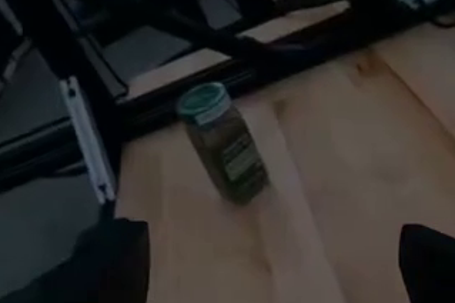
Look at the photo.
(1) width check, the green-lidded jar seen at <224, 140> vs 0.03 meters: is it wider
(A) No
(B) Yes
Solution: (B) Yes
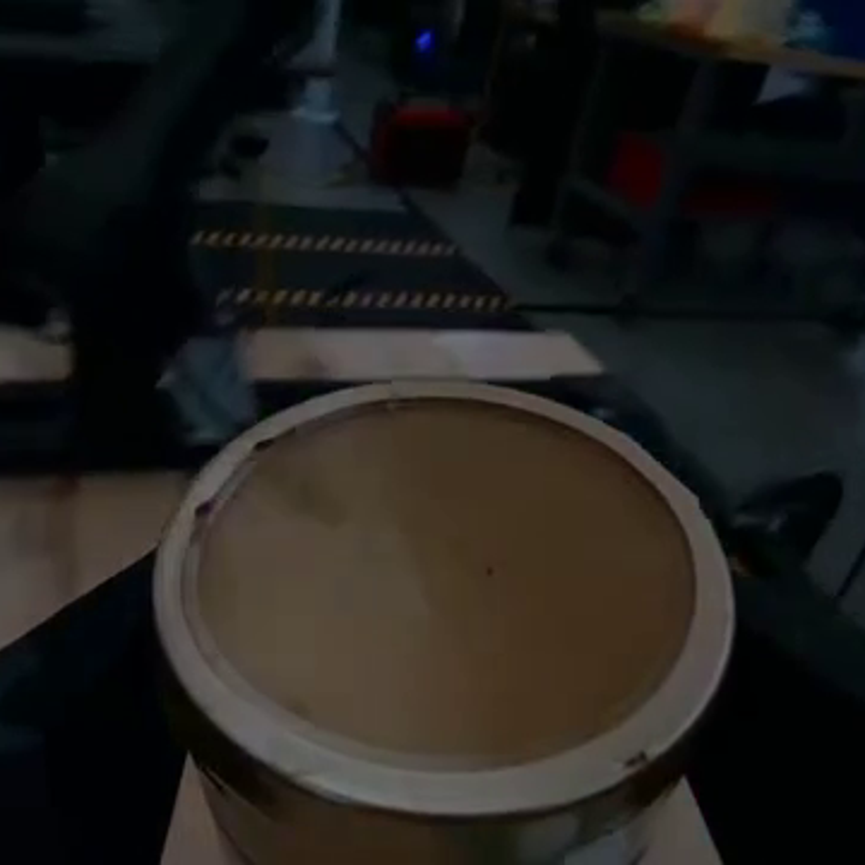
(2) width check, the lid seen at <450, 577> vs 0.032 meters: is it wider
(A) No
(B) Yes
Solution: (B) Yes
